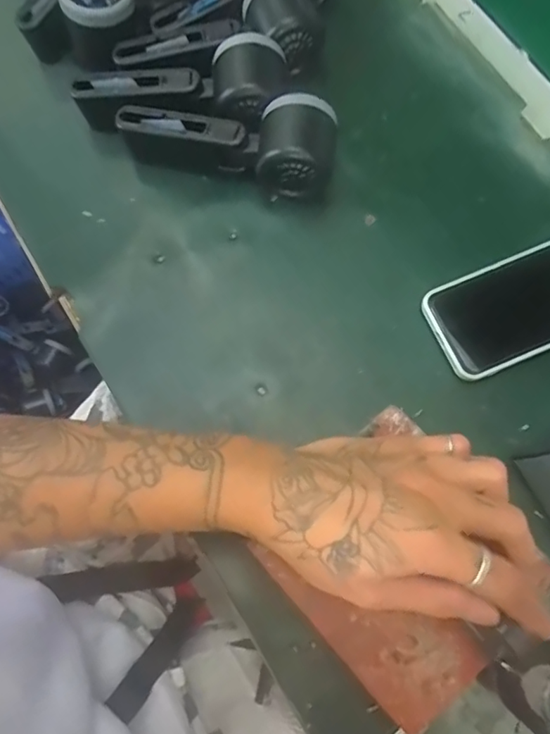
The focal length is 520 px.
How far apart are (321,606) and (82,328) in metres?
0.25

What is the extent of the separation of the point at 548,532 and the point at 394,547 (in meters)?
0.17

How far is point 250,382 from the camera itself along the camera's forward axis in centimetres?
38.7

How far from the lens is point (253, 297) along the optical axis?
0.40 metres

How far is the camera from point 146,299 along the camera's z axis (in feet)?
1.28

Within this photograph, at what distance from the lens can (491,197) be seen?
420mm

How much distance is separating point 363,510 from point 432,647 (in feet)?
0.36

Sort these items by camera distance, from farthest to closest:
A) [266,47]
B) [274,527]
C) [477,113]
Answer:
1. [477,113]
2. [266,47]
3. [274,527]

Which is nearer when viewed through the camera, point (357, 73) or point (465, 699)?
point (465, 699)

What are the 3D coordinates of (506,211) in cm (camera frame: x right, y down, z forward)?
(18.4, -12.3, 41.6)

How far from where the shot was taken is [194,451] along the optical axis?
0.29 meters

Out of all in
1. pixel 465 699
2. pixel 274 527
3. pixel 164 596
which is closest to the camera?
pixel 274 527

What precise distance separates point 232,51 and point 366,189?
145 millimetres

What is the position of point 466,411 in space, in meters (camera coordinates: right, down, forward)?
(0.138, 0.032, 0.377)

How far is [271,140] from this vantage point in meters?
0.39

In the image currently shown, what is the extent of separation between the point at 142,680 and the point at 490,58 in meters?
0.59

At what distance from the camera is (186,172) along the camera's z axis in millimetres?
430

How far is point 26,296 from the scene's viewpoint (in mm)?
1055

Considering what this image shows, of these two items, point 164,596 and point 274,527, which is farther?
point 164,596

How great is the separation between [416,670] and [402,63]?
1.534ft

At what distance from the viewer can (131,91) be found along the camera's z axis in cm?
40.2

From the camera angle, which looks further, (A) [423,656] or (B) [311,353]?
(B) [311,353]

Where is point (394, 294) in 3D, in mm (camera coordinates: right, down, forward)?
(91, -55, 396)
